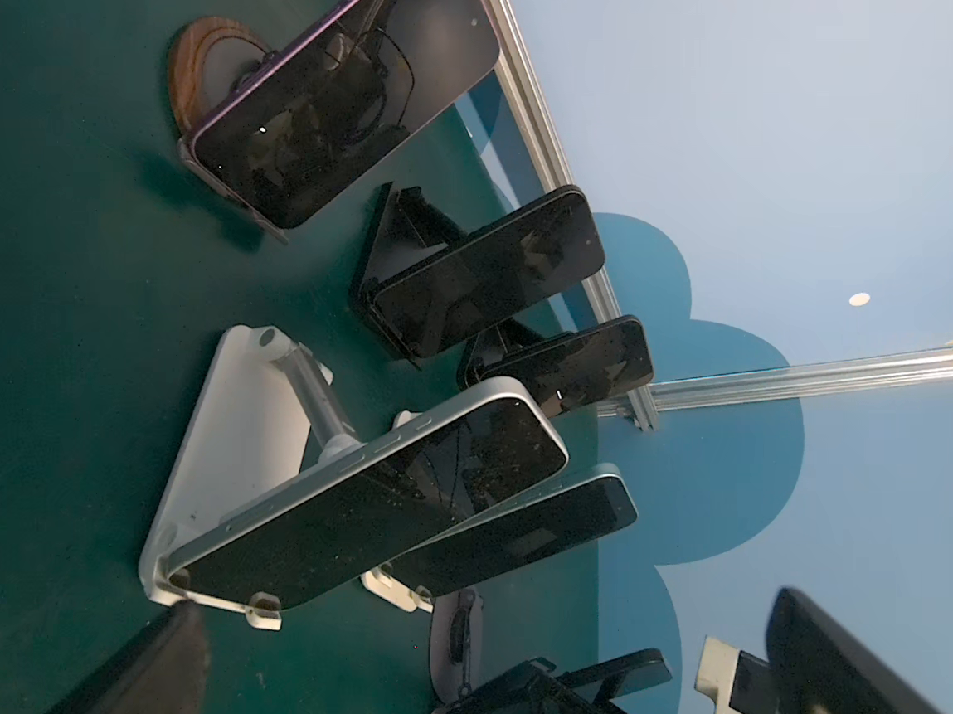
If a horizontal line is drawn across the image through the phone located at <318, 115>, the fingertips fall below it.
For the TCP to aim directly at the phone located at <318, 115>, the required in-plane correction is 7.6 centimeters left and 3.6 centimeters up.
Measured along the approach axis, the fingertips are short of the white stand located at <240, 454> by 12.3 centimeters.
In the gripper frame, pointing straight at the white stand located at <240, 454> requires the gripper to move down.
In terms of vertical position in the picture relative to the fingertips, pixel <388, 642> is further down.
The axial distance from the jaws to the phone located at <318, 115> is 19.0 centimeters.
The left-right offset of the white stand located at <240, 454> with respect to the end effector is 10.8 centimeters left.
